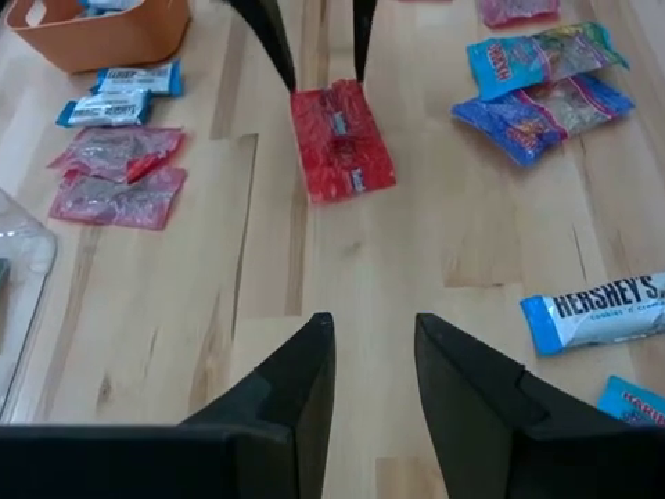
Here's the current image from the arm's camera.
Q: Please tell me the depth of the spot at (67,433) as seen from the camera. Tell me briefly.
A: 35 mm or so.
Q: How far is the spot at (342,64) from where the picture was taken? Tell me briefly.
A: Maybe 374 mm.
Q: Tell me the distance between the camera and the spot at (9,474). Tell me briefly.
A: I'd say 36 mm.
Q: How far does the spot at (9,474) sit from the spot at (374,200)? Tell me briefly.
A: Best guess: 279 mm.
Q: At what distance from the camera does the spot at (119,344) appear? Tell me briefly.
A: Somewhere near 296 mm.
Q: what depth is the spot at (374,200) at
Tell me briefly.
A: Close to 305 mm.
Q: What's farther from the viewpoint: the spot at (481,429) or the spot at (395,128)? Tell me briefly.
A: The spot at (395,128) is more distant.
